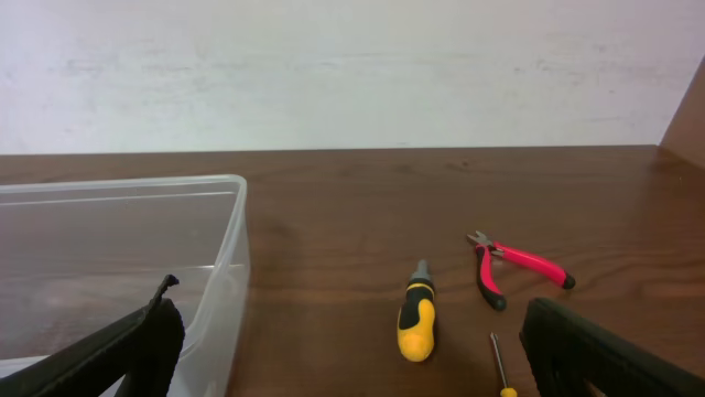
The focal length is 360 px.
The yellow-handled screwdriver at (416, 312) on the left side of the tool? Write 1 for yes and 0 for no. 0
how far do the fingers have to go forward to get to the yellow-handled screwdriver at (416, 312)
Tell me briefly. Looks like 140 millimeters.
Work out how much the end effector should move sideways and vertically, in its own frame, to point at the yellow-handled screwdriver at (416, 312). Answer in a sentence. Move 51 millimeters right and 122 millimeters down.
